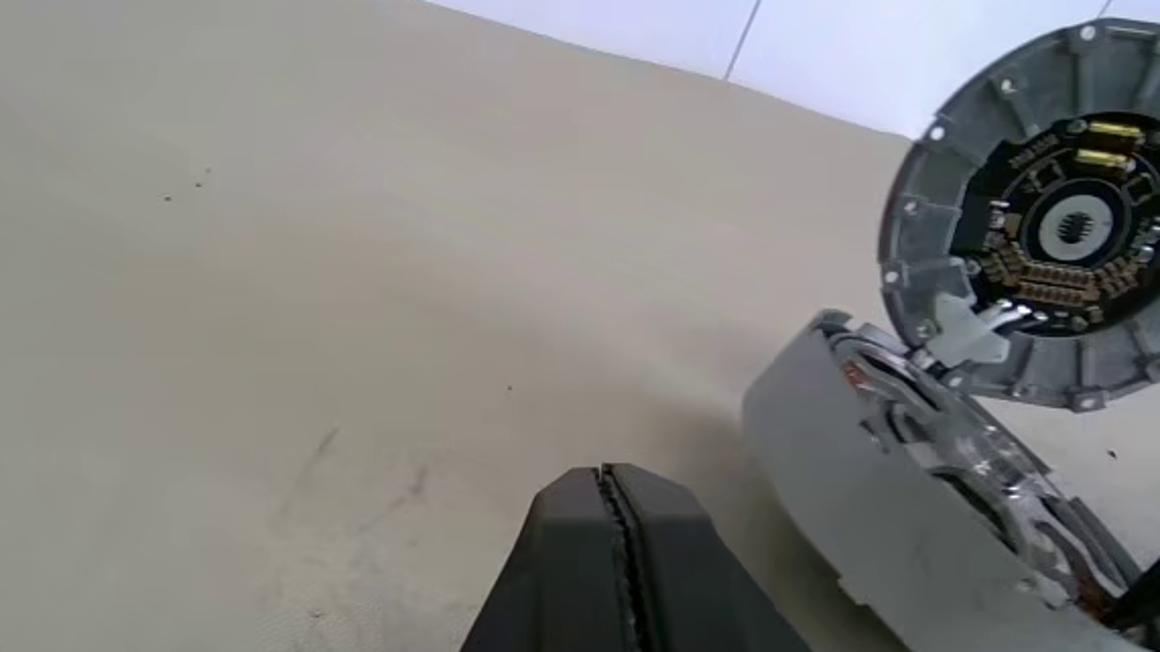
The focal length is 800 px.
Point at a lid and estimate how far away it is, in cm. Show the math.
Position in the image: (1022, 269)
Endpoints: (1021, 47), (1021, 399)
Size in the image = 399 - 47 = 352 px
Real size: about 7.5 cm
Depth = focal length * real size / size in the image = 800 * 7.5 / 352 = 17.0 cm
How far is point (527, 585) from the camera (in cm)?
7.0
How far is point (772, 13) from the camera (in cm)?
64.4
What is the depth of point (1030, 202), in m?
0.167
